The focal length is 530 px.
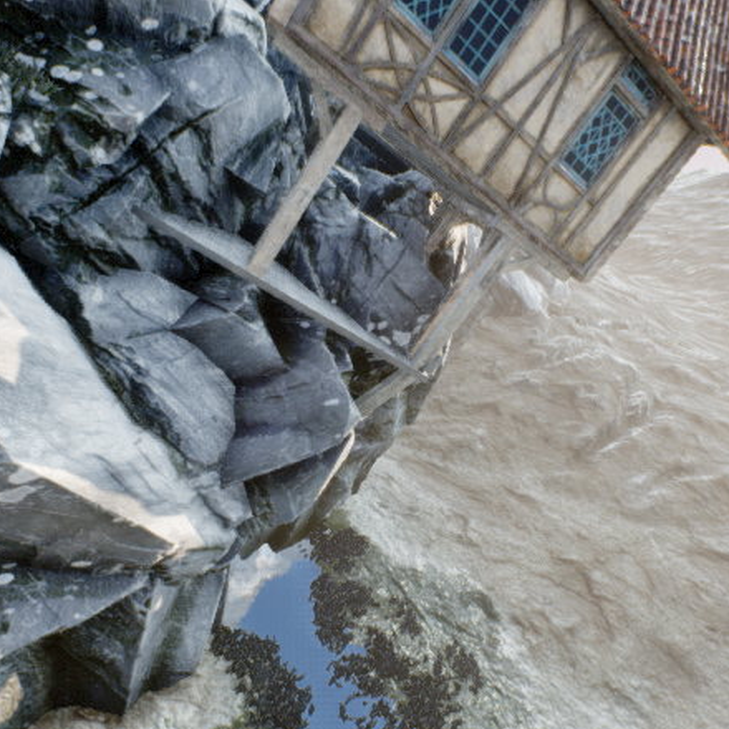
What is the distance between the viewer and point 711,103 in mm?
7915

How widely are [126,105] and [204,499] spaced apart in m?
5.50

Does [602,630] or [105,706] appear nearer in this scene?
[105,706]

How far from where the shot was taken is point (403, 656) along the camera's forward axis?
509 inches

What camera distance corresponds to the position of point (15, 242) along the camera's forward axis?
7361 millimetres

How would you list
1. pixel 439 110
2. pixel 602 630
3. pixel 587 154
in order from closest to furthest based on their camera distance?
pixel 439 110
pixel 587 154
pixel 602 630

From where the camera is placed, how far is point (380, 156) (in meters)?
14.3

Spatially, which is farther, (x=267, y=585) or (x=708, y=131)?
(x=267, y=585)

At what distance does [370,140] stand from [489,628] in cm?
1429

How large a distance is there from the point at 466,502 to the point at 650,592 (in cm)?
782

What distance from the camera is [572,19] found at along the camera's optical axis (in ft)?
24.4

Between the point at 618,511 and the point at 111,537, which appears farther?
the point at 618,511

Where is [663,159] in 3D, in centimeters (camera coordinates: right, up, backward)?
(501, 339, -849)

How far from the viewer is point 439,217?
39.5 ft

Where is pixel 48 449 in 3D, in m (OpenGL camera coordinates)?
(-3.22, -0.90, -5.81)

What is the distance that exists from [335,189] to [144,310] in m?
4.96

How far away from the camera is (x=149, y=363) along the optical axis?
8.14m

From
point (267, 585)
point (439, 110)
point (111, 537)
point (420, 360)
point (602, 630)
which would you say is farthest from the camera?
point (602, 630)

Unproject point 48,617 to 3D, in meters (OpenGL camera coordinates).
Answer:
(-3.78, -3.09, -6.74)

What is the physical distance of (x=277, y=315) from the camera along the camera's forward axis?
31.6 feet

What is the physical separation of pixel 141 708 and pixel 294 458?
447 cm

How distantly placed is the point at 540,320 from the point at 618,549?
18.3m

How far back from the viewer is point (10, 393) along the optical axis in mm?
5631
